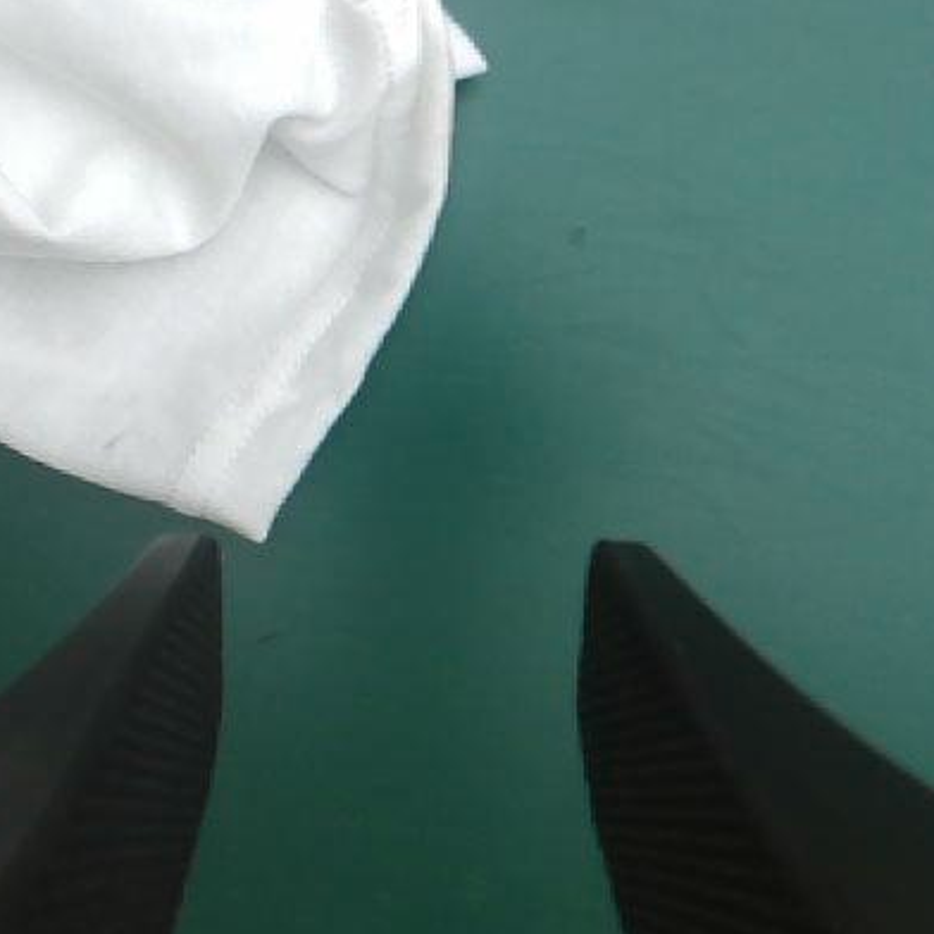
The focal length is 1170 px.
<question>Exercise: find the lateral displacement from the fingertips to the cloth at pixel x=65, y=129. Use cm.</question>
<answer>left by 6.6 cm</answer>
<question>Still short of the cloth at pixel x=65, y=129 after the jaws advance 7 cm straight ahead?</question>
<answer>yes</answer>
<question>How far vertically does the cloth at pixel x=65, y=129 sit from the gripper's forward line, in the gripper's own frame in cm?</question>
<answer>up by 2.5 cm</answer>
